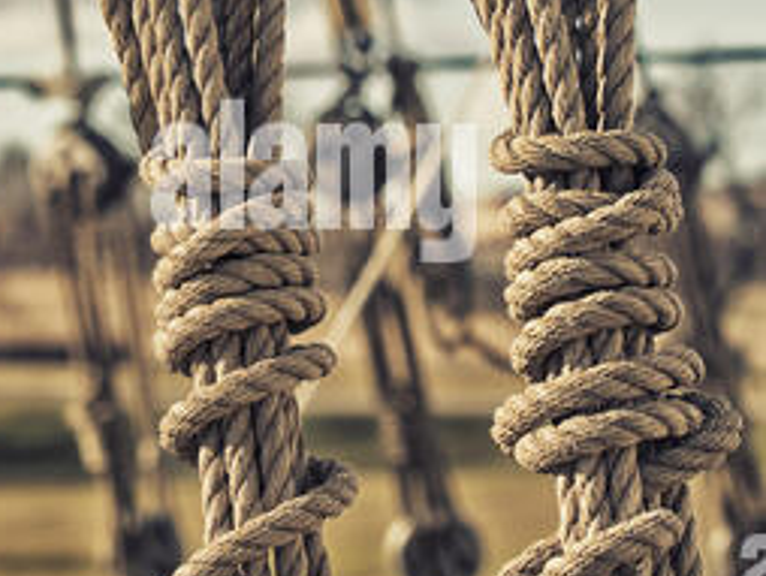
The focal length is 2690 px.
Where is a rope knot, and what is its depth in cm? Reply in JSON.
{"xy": [604, 312], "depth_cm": 147.7}
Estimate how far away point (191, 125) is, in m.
1.52
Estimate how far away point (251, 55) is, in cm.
155.0
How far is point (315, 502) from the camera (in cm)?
147.3
